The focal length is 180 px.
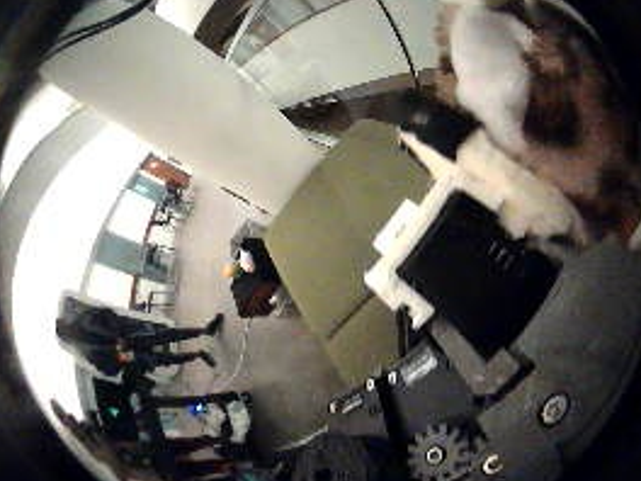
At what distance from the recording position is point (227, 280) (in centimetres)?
193.0

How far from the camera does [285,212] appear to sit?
2.783 feet

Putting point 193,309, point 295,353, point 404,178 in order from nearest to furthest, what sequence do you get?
point 404,178, point 295,353, point 193,309

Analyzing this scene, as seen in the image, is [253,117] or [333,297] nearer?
[333,297]

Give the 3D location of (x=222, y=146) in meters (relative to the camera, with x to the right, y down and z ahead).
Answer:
(-0.448, -0.418, 0.710)

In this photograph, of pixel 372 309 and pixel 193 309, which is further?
pixel 193 309

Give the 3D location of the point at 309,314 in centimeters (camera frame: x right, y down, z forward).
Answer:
(-3.7, 24.8, 59.0)

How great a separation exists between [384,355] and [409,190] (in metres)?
0.475

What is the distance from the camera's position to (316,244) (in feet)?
2.185

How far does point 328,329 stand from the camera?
20.85 inches

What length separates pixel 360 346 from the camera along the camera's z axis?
0.457m

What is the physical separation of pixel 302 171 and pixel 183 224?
5.376 metres

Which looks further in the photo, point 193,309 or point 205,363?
point 193,309

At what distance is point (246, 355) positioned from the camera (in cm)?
134.1

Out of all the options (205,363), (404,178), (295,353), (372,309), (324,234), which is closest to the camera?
(372,309)

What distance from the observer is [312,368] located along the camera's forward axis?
985 millimetres

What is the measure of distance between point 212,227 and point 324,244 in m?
2.889

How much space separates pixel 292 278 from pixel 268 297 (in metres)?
0.477

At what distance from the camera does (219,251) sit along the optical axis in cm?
232.1

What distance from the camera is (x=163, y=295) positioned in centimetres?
340.6

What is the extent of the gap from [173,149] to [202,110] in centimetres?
21.8

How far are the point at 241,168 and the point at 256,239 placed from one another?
0.552 meters

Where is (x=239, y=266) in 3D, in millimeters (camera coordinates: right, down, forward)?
(-591, 188, 1269)
